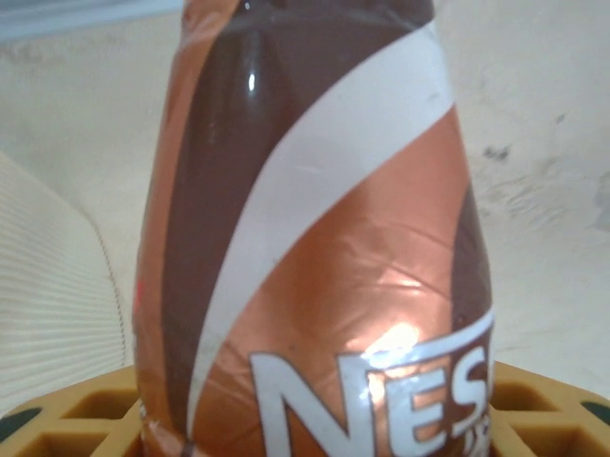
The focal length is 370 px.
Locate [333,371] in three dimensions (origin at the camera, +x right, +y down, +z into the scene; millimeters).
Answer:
(4, 19, 49)

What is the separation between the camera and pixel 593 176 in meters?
0.425

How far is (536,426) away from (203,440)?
0.051 meters

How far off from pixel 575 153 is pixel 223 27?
0.501m

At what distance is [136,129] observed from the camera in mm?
383

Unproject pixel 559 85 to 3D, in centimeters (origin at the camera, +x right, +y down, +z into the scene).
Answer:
(31.6, -17.3, 45.0)

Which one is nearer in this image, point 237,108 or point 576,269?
point 237,108

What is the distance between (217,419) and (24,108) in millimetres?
449

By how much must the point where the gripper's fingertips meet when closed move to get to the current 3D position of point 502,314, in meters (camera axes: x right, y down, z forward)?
(0.204, 0.056, 0.281)

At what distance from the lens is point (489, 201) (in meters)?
0.404

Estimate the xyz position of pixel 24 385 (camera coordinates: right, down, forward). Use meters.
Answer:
(-0.132, 0.076, 0.175)

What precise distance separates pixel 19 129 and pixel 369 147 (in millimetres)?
440

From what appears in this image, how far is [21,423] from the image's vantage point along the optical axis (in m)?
0.061

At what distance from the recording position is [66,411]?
0.064 metres

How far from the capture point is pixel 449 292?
54 mm

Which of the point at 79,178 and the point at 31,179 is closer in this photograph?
the point at 31,179

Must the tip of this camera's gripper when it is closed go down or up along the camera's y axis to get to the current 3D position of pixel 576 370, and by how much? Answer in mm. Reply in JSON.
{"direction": "down", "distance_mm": 111}

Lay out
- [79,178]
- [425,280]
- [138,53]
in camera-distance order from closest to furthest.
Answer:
[425,280] < [79,178] < [138,53]

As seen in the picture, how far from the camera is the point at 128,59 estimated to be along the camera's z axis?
40.1 centimetres

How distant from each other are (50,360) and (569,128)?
54.8 cm

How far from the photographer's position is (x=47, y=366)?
0.196 meters

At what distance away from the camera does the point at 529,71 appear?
0.451 metres

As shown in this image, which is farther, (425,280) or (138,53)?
(138,53)

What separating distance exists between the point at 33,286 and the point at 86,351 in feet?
0.249

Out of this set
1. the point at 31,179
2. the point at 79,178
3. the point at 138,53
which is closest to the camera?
the point at 31,179

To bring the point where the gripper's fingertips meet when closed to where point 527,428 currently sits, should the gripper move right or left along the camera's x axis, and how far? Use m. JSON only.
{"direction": "right", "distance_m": 0.035}

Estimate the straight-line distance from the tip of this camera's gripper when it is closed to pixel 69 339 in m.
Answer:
0.196
